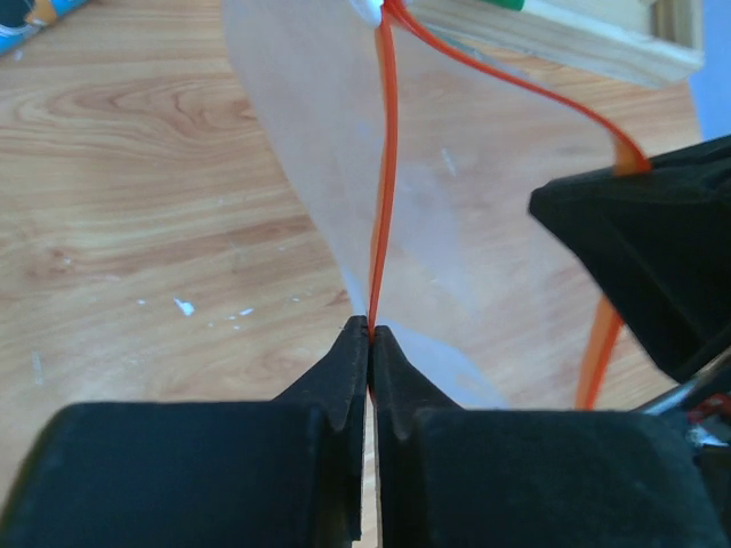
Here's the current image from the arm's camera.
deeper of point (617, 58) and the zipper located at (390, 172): Point (617, 58).
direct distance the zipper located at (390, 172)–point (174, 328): 208 mm.
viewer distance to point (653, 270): 130 mm.
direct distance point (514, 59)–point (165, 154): 340 mm.
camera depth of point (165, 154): 313 mm.
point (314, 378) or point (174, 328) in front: Point (314, 378).
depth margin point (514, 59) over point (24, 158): 159 mm.
